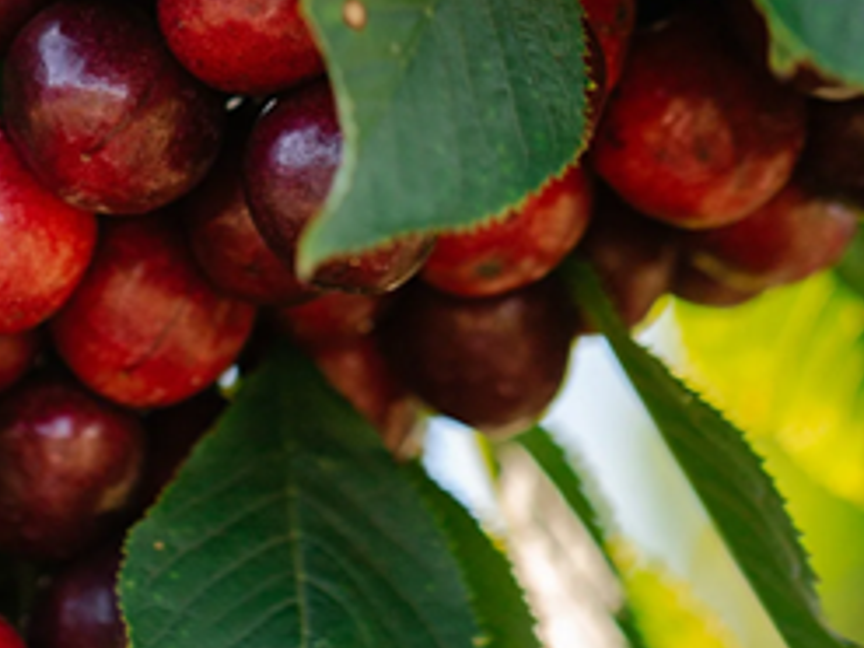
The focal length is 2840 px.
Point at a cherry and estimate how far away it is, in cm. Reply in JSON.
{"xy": [697, 127], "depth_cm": 32.9}
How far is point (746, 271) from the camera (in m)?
0.362
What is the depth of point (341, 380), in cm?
35.7
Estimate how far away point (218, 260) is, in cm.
32.1
